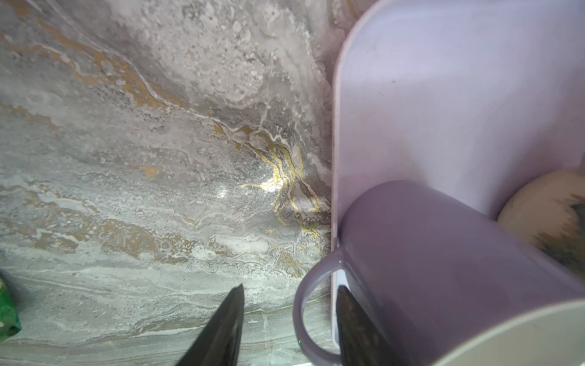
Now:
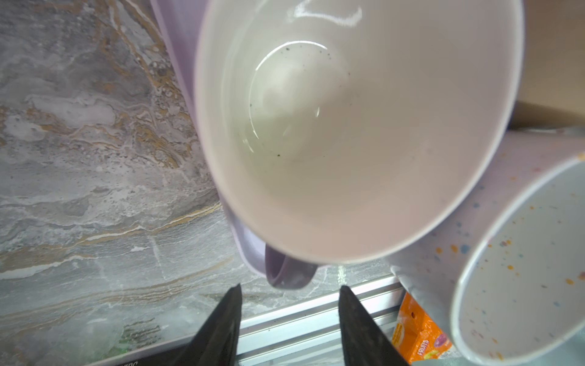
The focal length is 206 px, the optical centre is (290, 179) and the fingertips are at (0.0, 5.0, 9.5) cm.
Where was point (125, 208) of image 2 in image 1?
[253, 298]
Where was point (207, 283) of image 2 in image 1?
[293, 342]
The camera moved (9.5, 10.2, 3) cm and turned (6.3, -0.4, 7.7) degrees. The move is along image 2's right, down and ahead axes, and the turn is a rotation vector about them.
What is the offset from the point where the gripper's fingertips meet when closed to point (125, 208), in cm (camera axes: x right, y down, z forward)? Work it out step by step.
Match in image 1: (253, 298)
Lens distortion: small
With the camera's turn undone = (253, 298) rotated by (-6.3, 0.4, -7.7) degrees = (271, 334)
Shift in x = 271 − 125 = 146 px
Pixels from centre = 271 − 290 = -19 px
Depth = (focal length × move right − pixels from centre × move ahead) ÷ shift = (206 × 9.5 − (-19) × 3) ÷ 146 = (1957 − (-57)) ÷ 146 = 2014 ÷ 146 = 13.8 cm
Right of the camera ≈ -11.1 cm
Down from the camera ≈ 1.8 cm
From the fingertips = (right, down, depth) − fingertips = (-11.1, 1.8, 13.8) − (0.0, 5.0, 9.5) = (-11.1, -3.2, 4.3) cm
If I closed now, would that point be between the fingertips? no
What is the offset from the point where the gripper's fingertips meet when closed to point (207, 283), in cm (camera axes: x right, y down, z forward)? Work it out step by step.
Match in image 1: (293, 342)
Lens distortion: small
With the camera's turn undone = (293, 342) rotated by (-6.3, 0.4, -7.7) degrees = (320, 380)
Shift in x = 320 − 207 = 113 px
Pixels from centre = 320 − 290 = 30 px
Depth = (focal length × move right − pixels from centre × move ahead) ÷ shift = (206 × 9.5 − 30 × 3) ÷ 113 = (1957 − 90) ÷ 113 = 1867 ÷ 113 = 16.5 cm
Right of the camera ≈ -6.6 cm
Down from the camera ≈ 7.8 cm
From the fingertips = (right, down, depth) − fingertips = (-6.6, 7.8, 16.5) − (0.0, 5.0, 9.5) = (-6.6, 2.8, 7.0) cm
If I closed now, would that point be between the fingertips? no
